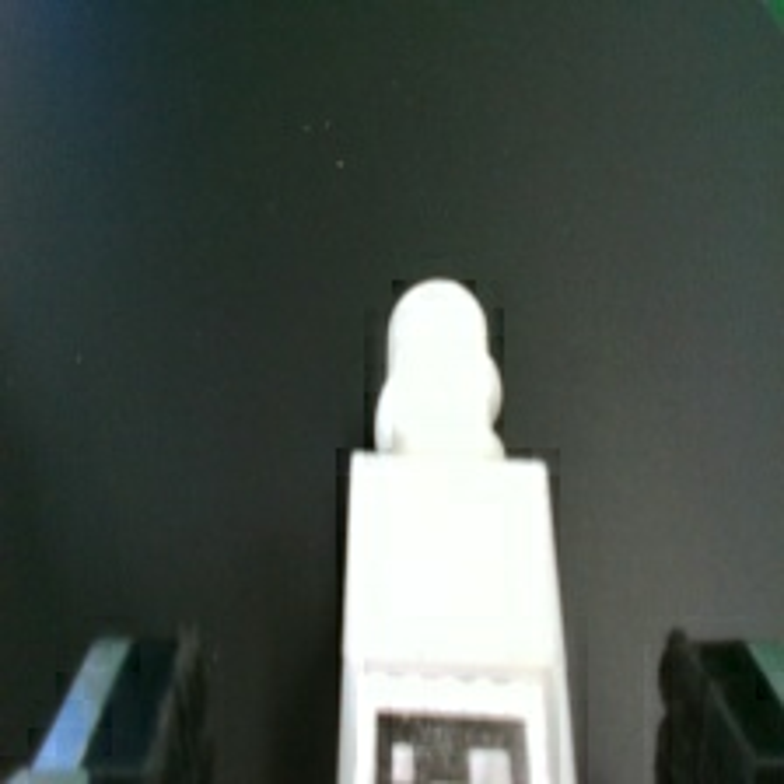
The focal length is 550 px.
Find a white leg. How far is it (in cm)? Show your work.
Position in the image: (453, 579)
Edges: (348, 532), (554, 532)
Apparent size = 554 − 348 = 206 px
Actual size ≈ 3.0 cm
Depth = focal length × actual size ÷ apparent size = 550 × 3.0 ÷ 206 = 8.0 cm
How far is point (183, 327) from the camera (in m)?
0.133
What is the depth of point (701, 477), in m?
0.123
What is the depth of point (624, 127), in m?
0.161
